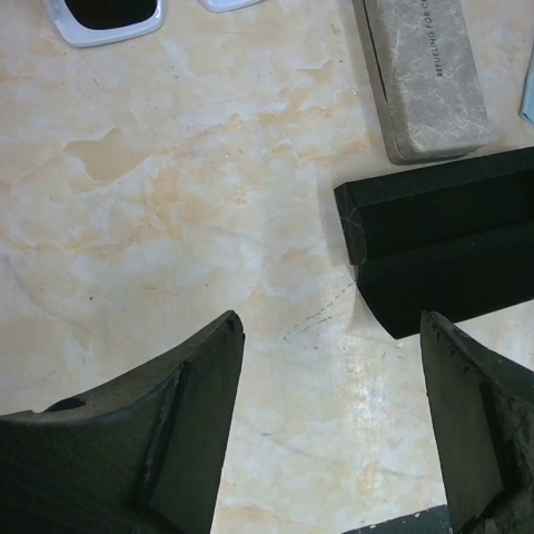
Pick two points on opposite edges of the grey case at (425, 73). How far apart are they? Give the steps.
Real span: about 7.1 cm
Endpoints: (373, 86), (474, 62)
Apparent span = sqrt((474 - 373)^2 + (86 - 62)^2) = 104 px
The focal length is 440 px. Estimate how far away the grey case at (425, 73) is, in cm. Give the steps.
Distance = focal length * real span / apparent span = 440 * 7.1 / 104 = 30.0 cm
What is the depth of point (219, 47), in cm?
27.6
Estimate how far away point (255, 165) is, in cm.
27.7
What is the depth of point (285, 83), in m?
0.289
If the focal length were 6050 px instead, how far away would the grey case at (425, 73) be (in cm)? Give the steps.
Distance = focal length * real span / apparent span = 6050 * 7.1 / 104 = 413.0 cm
